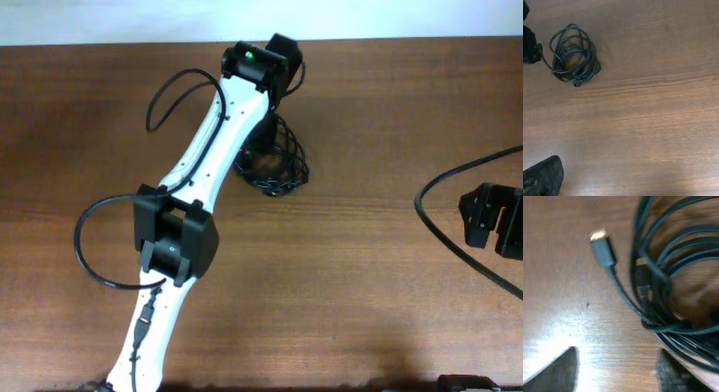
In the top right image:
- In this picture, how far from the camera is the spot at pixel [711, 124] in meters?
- 0.402 m.
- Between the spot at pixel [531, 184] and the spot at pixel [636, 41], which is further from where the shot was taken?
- The spot at pixel [636, 41].
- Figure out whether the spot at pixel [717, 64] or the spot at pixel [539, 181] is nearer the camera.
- The spot at pixel [539, 181].
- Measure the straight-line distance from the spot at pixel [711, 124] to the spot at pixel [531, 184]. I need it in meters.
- 0.406 m.
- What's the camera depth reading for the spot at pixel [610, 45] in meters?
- 0.529 m.
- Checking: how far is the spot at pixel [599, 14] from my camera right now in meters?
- 0.560 m.
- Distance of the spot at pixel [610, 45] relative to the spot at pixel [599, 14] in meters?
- 0.108 m.
